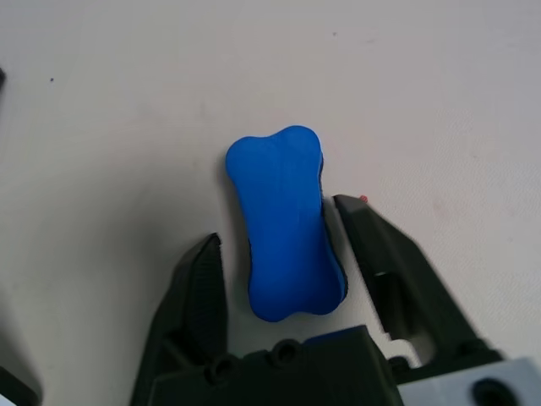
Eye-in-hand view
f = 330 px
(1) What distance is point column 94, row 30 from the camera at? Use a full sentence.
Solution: In this image, the depth of point column 94, row 30 is roughly 179 mm.
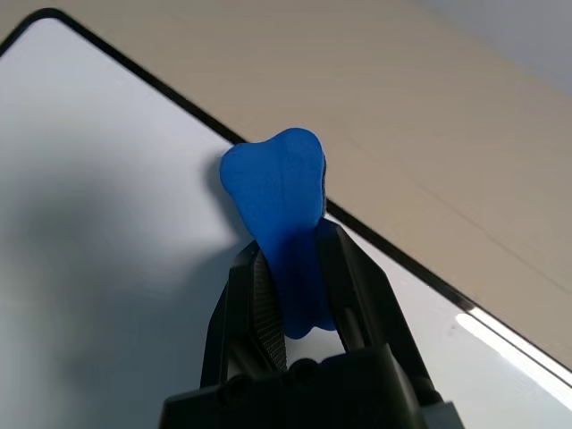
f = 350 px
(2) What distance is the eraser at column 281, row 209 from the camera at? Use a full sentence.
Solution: In this image, the depth of the eraser at column 281, row 209 is roughly 131 mm.
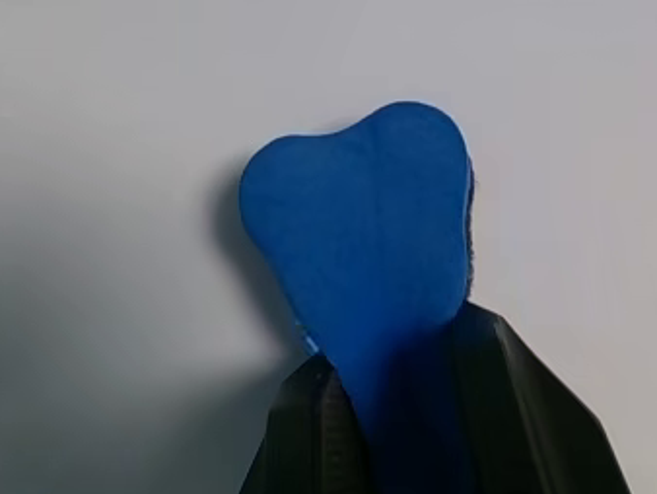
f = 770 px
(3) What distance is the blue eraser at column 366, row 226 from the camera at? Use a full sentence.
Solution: In this image, the depth of the blue eraser at column 366, row 226 is roughly 129 mm.
